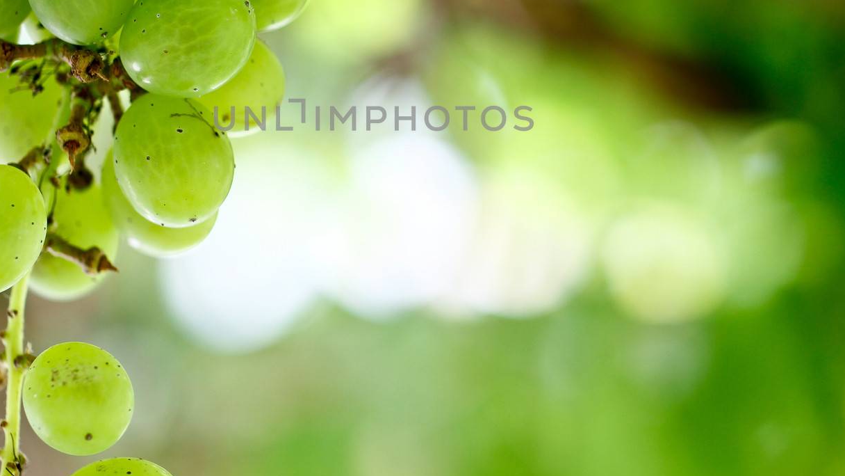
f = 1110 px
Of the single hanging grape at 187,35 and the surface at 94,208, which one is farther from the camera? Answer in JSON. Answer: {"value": "surface at 94,208"}
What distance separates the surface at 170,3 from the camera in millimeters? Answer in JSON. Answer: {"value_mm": 145}
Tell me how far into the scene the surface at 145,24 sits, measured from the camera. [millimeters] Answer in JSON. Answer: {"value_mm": 144}
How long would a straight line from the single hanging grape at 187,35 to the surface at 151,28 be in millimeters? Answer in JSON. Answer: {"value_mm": 5}
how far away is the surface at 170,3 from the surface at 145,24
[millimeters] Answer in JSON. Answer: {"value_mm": 4}
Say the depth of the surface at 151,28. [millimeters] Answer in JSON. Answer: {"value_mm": 143}
